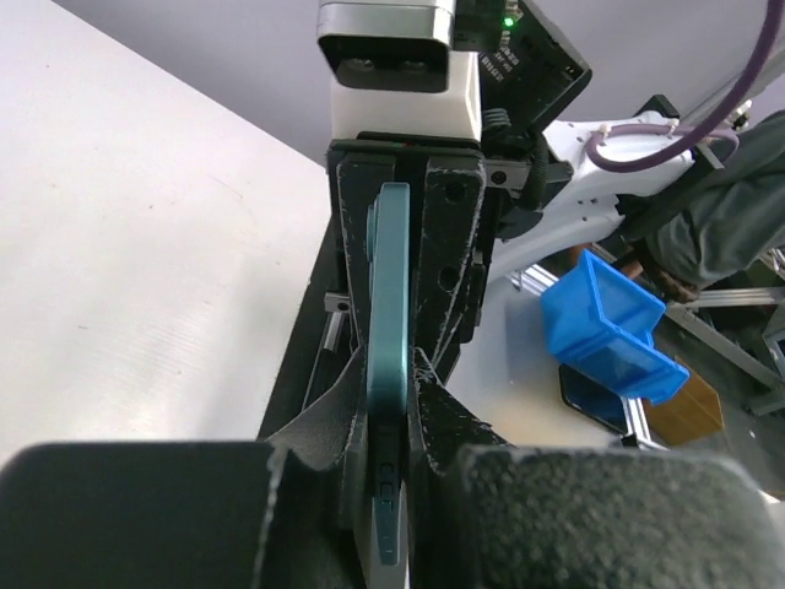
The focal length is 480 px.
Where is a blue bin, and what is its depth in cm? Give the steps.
Location: (601, 315)
Edges: (548, 288), (684, 382)
Size in pixels = √((684 - 548)² + (382 - 288)²) = 165 px
Real size ≈ 25.0 cm
Depth = focal length · real size / size in pixels = 480 · 25.0 / 165 = 72.7 cm
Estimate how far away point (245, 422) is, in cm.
42.8
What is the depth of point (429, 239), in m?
0.181
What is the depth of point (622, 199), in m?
0.456
